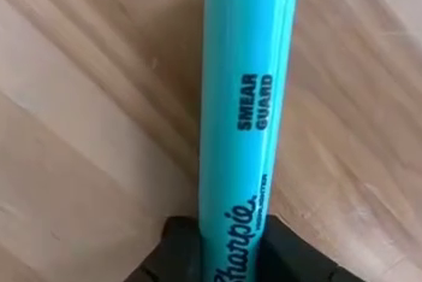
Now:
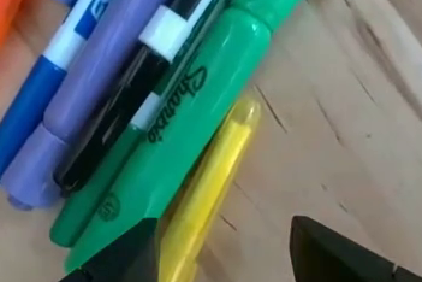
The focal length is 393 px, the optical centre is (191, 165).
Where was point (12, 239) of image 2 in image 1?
out of view
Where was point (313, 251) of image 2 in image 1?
on the gripper
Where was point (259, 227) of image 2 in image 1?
out of view
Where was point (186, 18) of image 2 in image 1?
out of view
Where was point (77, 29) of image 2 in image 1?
out of view
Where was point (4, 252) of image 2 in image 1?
out of view
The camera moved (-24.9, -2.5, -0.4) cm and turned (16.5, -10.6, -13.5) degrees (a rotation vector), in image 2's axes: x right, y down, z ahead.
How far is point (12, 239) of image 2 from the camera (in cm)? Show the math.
Same point in image 1: out of view, so can't triangulate
Depth ≈ 14.1 cm
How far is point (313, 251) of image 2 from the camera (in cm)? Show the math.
Same point in image 1: it moves with the camera, so can't triangulate
Depth ≈ 8.9 cm
